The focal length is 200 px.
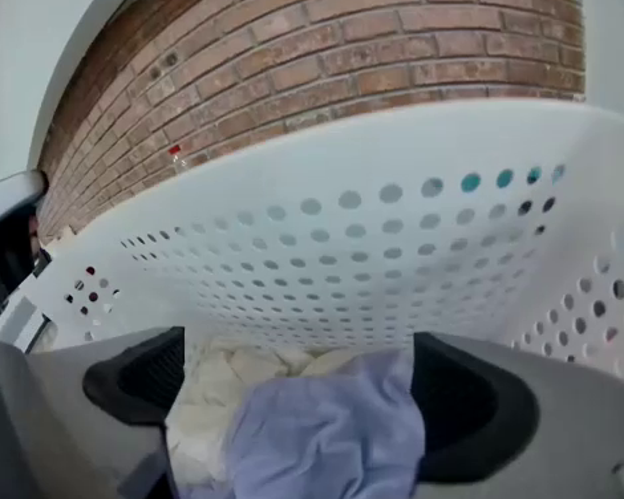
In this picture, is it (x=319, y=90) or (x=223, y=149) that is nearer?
(x=319, y=90)

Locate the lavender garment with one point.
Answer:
(319,459)

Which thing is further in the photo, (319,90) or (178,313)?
(319,90)

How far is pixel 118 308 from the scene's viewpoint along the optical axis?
130 mm

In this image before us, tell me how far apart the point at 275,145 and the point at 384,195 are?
45 mm

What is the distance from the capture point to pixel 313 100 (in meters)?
0.385

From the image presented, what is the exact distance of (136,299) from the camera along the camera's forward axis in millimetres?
144

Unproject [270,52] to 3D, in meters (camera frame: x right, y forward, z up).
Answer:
(-0.080, 0.312, 0.424)

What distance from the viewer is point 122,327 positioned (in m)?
0.135

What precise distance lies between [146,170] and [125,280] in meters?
0.689

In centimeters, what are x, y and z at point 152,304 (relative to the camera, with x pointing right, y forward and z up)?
(-15.2, 15.7, -5.6)

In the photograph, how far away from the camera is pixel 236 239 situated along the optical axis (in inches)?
3.94

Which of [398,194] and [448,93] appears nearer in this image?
[398,194]

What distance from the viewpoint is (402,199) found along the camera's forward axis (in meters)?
0.074

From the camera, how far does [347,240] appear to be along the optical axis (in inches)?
3.65

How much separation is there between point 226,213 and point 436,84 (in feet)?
1.675

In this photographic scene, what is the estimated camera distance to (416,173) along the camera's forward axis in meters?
0.066

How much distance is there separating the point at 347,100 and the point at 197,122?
40.1cm
